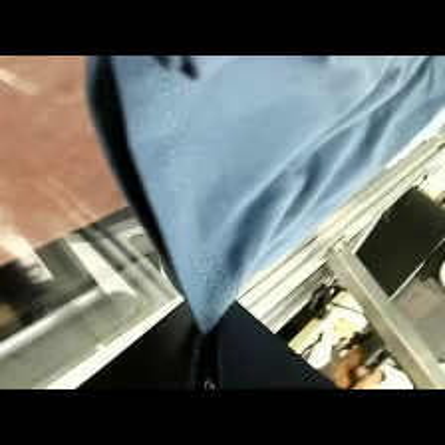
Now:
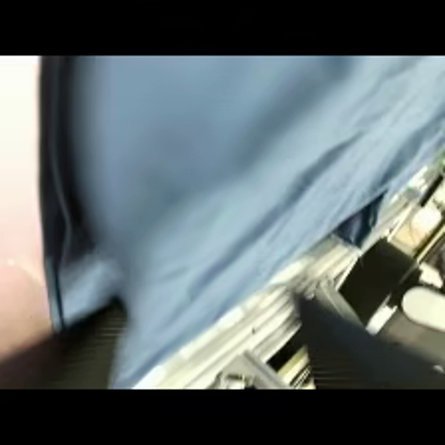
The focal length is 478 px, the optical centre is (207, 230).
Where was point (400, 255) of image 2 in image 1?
[435, 210]
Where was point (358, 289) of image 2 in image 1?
[381, 253]
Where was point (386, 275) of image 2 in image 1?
[420, 235]
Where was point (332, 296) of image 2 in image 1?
[352, 264]
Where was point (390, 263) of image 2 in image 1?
[425, 219]
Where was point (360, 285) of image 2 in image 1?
[384, 248]
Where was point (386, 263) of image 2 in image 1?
[420, 219]
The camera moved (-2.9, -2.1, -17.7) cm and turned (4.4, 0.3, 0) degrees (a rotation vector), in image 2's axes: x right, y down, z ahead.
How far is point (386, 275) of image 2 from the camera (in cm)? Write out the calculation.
Match in image 1: (420, 235)
Lens distortion: small
Without the rotation = (420, 235) rotated by (-4.4, -0.3, 0) degrees = (418, 272)
Disparity in x = 418 - 386 = 32 px
Pixels from centre = 418 - 207 = 211 px
Depth = (focal length * move right - pixels from centre * move ahead) / disparity = (478 * (-2.9) - 211 * (-17.7)) / 32 = (-1386.2 - (-3734.7)) / 32 = 2348.5 / 32 = 73.4 cm
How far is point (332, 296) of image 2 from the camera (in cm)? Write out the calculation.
Match in image 1: (352, 264)
Lens distortion: small
Without the rotation = (352, 264) rotated by (-4.4, -0.3, 0) degrees = (350, 301)
Disparity in x = 350 - 332 = 18 px
Pixels from centre = 350 - 207 = 143 px
Depth = (focal length * move right - pixels from centre * move ahead) / disparity = (478 * (-2.9) - 143 * (-17.7)) / 18 = (-1386.2 - (-2531.1)) / 18 = 1144.9 / 18 = 63.6 cm
